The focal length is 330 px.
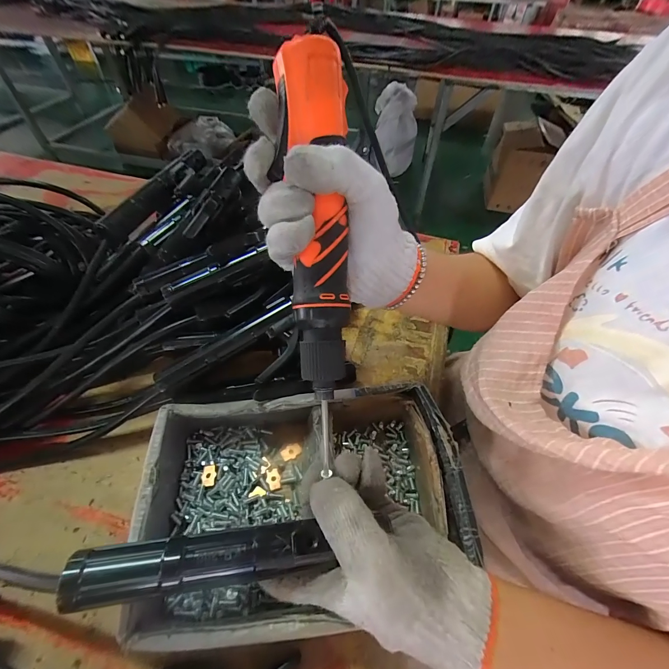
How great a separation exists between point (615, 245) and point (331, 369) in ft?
0.608

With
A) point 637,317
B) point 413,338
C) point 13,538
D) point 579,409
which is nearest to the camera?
point 637,317

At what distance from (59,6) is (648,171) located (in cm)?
287.5

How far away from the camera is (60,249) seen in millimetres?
399

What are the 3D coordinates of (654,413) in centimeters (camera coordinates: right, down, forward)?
(16.9, 4.2, 17.2)

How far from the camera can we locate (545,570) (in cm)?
26.6

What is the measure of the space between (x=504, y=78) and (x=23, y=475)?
1.805m

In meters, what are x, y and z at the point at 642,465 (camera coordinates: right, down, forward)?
(0.142, 0.061, 0.150)

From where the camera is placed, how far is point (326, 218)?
8.10 inches

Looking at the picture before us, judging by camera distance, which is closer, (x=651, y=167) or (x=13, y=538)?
(x=651, y=167)

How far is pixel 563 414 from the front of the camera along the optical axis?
0.220 m

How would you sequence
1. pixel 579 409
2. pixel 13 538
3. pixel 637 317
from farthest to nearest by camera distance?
pixel 13 538
pixel 579 409
pixel 637 317

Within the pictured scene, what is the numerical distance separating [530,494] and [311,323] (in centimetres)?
19.7

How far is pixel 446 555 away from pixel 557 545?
0.294ft

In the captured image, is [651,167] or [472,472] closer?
[651,167]

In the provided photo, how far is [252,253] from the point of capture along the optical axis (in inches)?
13.63

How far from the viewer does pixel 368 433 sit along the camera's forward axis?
345 mm

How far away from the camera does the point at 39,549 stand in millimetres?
281

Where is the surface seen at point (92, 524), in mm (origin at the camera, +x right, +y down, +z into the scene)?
(-218, 171, 293)

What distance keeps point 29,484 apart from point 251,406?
8.86 inches

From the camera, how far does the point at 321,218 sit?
0.204m

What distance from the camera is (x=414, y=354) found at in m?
0.421

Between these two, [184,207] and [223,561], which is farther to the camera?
[184,207]
